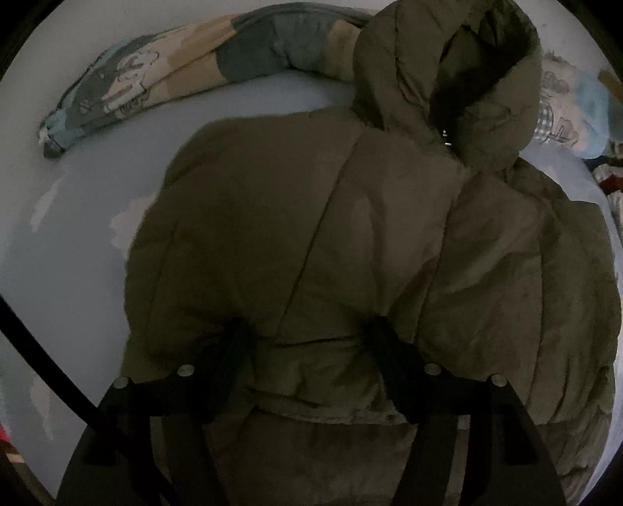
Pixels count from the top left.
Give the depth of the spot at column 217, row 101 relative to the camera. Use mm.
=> 307 mm
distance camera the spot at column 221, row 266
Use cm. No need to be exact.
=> 11 cm
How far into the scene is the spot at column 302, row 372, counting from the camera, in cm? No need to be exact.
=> 10 cm
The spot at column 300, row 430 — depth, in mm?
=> 101 mm
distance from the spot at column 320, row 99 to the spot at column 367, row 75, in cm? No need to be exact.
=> 9 cm
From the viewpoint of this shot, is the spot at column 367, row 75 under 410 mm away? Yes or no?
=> yes
